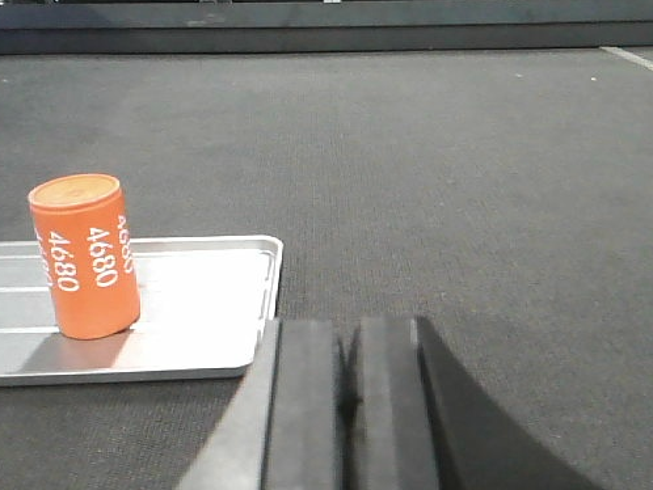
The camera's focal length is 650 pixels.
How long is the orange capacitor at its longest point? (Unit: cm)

9.1 cm

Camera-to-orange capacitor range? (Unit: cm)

33.4 cm

